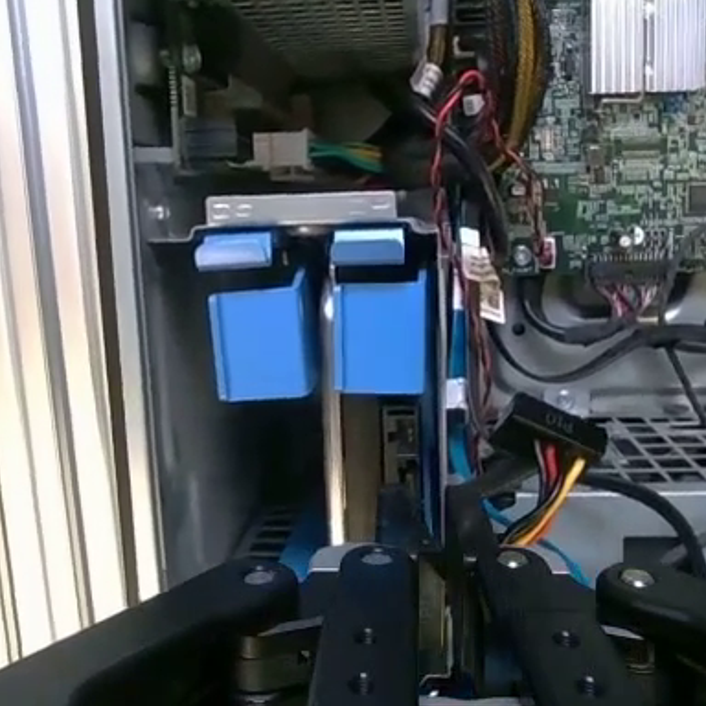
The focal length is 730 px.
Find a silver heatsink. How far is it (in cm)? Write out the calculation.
Location: (646, 17)
Endpoints: (591, 34), (705, 34)
Span in pixels = 705 - 591 = 114 px
Physical span: about 4.3 cm
Depth = focal length * physical span / span in pixels = 730 * 4.3 / 114 = 27.5 cm
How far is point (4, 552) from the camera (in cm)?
36.3
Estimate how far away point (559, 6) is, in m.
0.287
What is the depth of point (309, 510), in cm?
28.1
